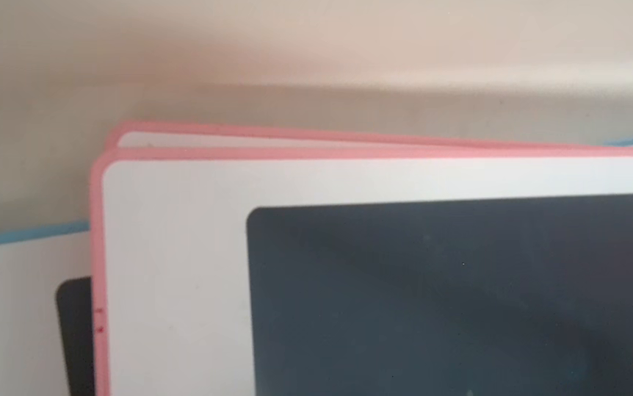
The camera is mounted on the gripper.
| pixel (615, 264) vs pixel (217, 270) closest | pixel (217, 270) |
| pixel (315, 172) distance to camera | 9.6 cm |
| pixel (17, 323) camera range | 10.0 cm |
